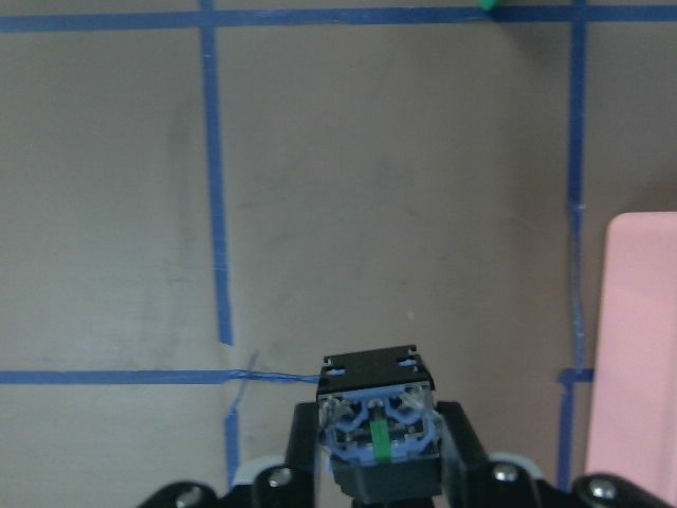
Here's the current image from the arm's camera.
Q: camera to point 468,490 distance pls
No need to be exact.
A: About 0.12 m from the camera.
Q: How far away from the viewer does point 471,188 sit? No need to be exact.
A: The camera is 0.32 m from point 471,188.
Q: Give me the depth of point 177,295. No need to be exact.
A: The camera is 0.33 m from point 177,295.
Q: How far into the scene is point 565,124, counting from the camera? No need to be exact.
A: 0.31 m from the camera.
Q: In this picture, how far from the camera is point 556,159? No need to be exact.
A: About 0.32 m.
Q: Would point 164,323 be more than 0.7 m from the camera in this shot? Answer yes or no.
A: no
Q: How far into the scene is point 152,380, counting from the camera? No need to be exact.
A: 0.34 m.
